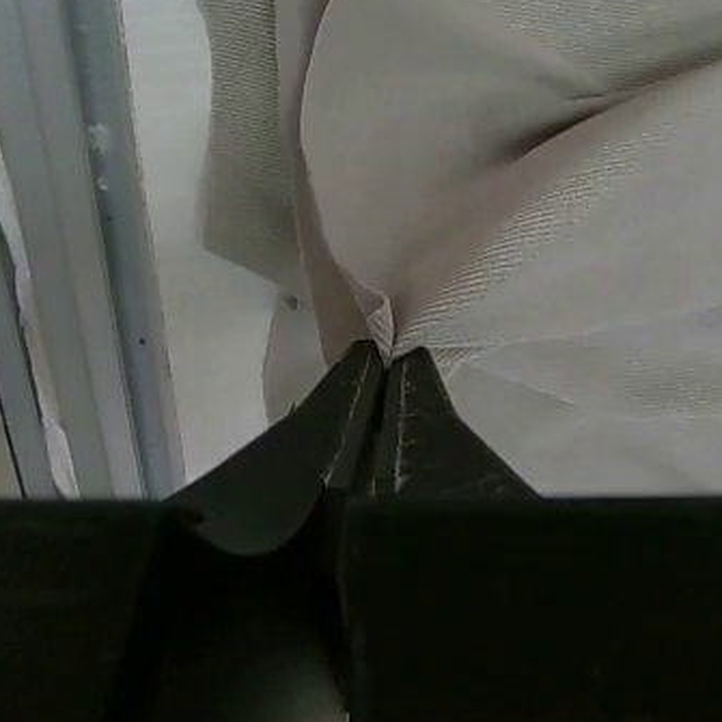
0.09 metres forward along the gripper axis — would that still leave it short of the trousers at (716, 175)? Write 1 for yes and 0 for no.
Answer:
0
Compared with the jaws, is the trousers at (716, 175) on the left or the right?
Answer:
right
